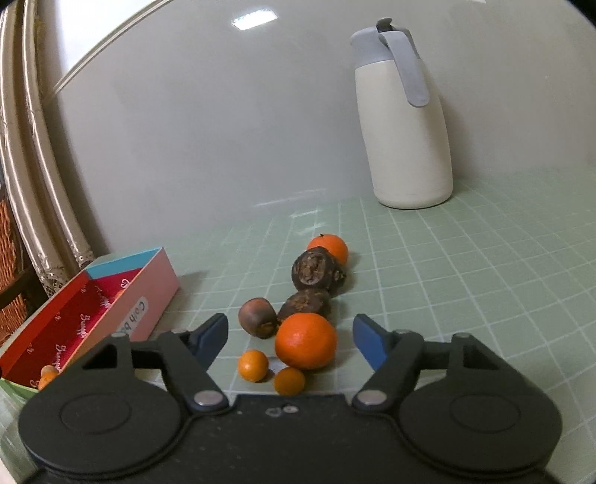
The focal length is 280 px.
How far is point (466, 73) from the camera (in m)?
0.334
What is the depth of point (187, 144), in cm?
49.9
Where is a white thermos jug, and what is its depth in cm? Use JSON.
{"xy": [402, 121], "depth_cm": 29.6}
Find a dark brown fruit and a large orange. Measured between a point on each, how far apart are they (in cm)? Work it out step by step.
Dark brown fruit: at (257, 318), depth ≈ 20.1 cm
Large orange: at (305, 340), depth ≈ 15.3 cm
Offset in the image plane ≈ 3.3 cm
Depth offset = 20.1 - 15.3 = 4.8 cm
Total distance = √(offset in the image plane² + depth offset²) = √(3.3² + 4.8²) = 5.8 cm
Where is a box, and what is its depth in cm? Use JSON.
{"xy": [123, 295], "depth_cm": 22.1}
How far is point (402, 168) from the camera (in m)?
0.328
